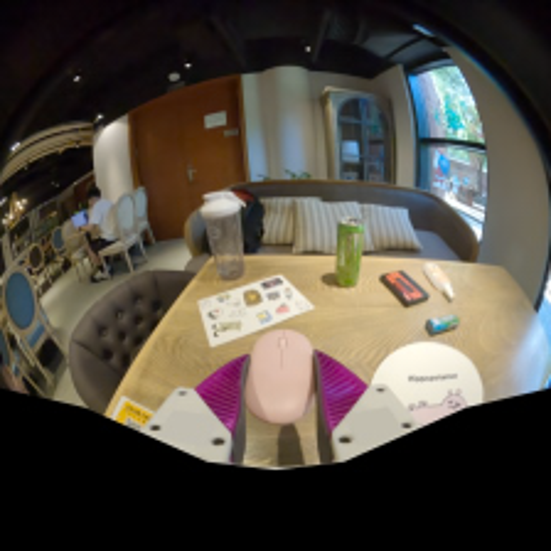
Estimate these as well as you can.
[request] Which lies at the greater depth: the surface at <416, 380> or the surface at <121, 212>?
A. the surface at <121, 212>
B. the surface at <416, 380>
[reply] A
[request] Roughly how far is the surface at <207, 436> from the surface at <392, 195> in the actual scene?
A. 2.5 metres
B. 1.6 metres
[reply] B
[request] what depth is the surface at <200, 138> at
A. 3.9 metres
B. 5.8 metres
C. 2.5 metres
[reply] C
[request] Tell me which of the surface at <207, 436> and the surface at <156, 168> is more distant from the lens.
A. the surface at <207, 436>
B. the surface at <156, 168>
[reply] B
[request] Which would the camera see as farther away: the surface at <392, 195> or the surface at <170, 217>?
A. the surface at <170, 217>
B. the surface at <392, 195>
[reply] A
